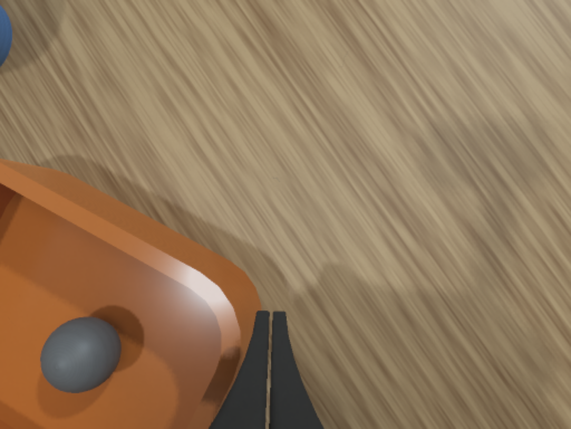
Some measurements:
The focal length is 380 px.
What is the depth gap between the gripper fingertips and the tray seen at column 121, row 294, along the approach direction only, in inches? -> That'd be 2.3 in.
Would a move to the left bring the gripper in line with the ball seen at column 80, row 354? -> yes
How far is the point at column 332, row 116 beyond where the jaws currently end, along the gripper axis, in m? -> Something like 0.101 m.
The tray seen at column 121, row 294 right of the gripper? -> no
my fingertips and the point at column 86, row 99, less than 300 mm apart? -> yes
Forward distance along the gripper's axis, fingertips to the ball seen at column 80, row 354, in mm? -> Approx. 21 mm.
